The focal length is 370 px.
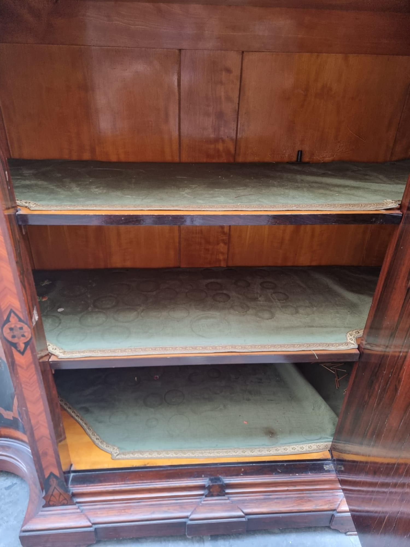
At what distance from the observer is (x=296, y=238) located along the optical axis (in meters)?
1.18

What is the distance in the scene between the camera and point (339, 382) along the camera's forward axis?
47.9 inches

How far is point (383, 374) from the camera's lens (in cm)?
74

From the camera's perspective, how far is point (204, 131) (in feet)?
3.34

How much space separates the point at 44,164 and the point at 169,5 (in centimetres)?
49

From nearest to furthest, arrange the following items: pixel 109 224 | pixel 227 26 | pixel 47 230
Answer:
pixel 109 224 < pixel 227 26 < pixel 47 230

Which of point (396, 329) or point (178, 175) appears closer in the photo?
point (396, 329)

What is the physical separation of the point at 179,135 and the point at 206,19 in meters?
0.27

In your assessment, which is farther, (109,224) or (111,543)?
(111,543)

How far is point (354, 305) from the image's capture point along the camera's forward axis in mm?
1012

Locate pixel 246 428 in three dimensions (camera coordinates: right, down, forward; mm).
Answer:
(117, 442, 1056)

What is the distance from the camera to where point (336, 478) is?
100cm

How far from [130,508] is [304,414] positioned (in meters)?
0.54

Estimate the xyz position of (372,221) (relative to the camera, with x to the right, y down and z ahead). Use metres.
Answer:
(0.33, -0.10, 0.73)

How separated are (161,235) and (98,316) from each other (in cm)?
33

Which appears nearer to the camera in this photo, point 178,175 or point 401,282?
point 401,282

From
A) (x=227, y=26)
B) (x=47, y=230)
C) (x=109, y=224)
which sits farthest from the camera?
(x=47, y=230)

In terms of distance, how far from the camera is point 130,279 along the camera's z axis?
1.11 m

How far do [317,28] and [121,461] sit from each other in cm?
121

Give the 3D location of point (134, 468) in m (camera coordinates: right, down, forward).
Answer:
(-0.18, 0.51, 0.97)

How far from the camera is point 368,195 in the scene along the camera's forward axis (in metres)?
0.78

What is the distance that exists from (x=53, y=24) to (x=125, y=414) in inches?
40.3

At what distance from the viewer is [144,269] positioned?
46.0 inches
